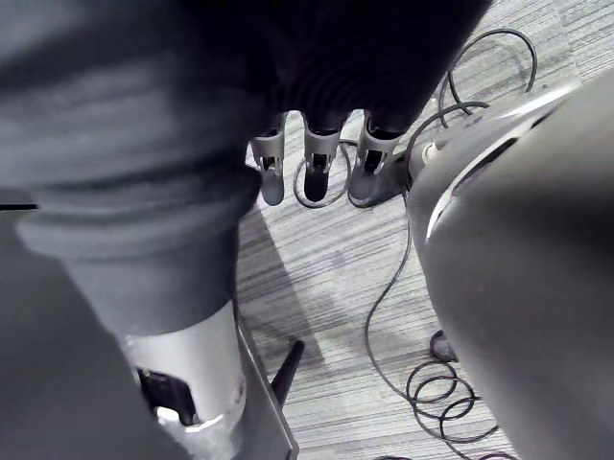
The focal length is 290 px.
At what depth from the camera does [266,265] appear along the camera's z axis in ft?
2.122

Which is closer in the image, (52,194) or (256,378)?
(52,194)

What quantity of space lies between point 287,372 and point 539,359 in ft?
1.743

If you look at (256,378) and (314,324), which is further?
(314,324)

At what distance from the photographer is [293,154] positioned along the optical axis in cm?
57.9

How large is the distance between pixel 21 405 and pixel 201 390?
0.661 ft

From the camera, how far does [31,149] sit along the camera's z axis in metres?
0.035

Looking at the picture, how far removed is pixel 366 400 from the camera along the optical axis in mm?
643

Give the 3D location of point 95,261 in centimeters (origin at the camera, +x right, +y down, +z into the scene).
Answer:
(-3.3, 0.3, 4.8)

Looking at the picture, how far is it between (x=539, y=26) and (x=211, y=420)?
0.650m

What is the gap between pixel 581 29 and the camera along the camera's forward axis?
0.418m

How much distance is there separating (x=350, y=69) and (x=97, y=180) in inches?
2.01

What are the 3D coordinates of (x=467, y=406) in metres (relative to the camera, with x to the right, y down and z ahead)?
(0.345, 0.332, 0.587)

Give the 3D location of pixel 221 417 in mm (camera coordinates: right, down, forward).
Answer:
(-18, 41, 69)

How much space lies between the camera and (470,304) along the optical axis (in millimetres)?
105

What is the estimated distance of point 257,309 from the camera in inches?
26.53

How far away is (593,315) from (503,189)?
5.3 centimetres

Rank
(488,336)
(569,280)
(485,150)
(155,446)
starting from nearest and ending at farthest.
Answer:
(569,280)
(488,336)
(485,150)
(155,446)

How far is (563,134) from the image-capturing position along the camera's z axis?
93mm

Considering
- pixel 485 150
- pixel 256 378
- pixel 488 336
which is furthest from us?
pixel 256 378

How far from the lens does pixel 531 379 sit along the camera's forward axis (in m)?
0.078

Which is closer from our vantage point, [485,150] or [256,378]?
[485,150]
